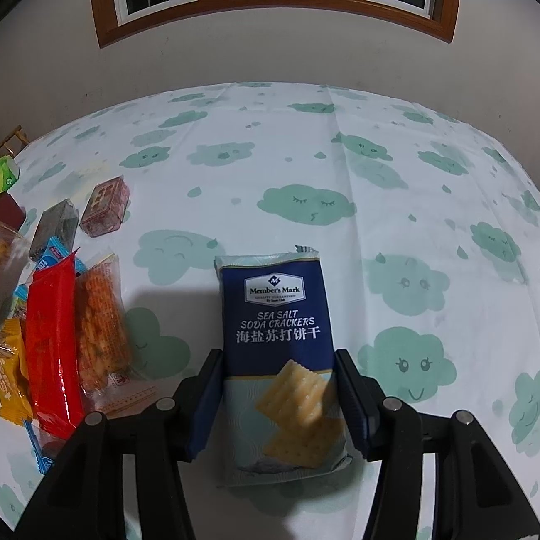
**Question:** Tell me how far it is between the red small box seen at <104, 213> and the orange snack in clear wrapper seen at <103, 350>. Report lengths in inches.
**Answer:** ~4.2 inches

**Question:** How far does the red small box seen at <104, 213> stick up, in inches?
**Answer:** ~0.9 inches

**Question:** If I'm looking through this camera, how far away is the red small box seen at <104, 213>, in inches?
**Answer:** ~6.1 inches

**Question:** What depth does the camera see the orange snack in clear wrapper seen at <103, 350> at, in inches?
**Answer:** ~4.3 inches

